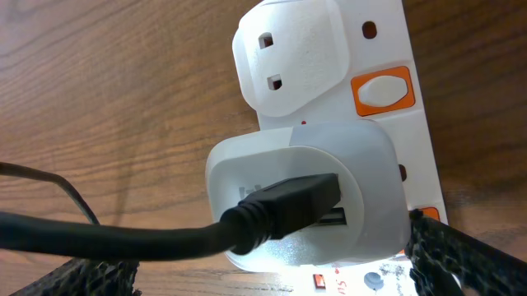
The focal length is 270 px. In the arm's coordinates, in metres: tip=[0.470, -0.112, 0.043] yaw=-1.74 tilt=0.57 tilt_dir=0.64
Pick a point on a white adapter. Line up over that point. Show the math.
White adapter: pixel (262, 157)
Going straight down, the gripper lands at: (260, 244)
Offset right in the image ≈ 0.005 m
Offset up in the image ≈ 0.032 m
Image right, in the arm's axes = (cos(yaw), sin(yaw)) = (cos(-1.74), sin(-1.74)) = (-0.168, -0.986)
Image up, in the arm's axes = (-sin(yaw), cos(yaw)) = (0.986, -0.168)
Move = offset right × image right + offset up × image up = 0.005 × (-0.168, -0.986) + 0.032 × (0.986, -0.168) = (0.031, -0.010) m
New position = tip + move = (0.470, -0.112) + (0.031, -0.010) = (0.501, -0.122) m
Distance to move = √(0.031² + (-0.010)²) = 0.033 m
Lined up to begin with (within 0.02 m)? 0.033 ≥ 0.02, so no
